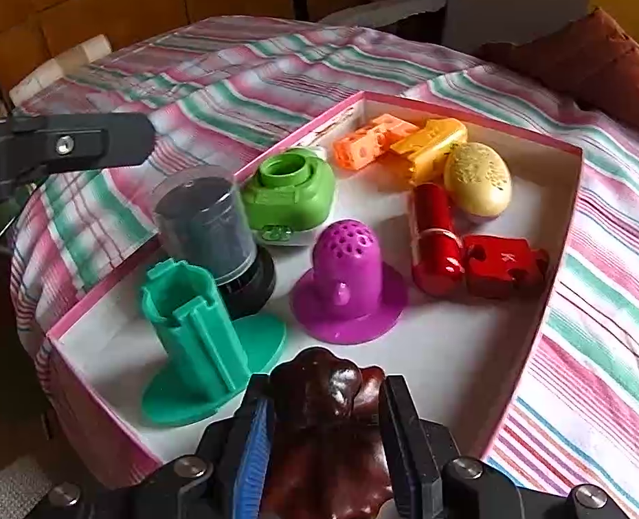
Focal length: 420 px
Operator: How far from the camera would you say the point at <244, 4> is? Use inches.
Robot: About 42.3 inches from the camera.
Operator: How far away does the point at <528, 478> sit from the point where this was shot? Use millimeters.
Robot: 137 millimeters, roughly.
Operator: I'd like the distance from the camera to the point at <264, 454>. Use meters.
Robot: 0.098 meters, roughly.
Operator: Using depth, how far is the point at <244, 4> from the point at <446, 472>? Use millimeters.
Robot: roughly 1304 millimeters
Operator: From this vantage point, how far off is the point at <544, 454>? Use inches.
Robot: Roughly 5.6 inches from the viewpoint.
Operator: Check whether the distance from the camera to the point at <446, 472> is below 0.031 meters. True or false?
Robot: false
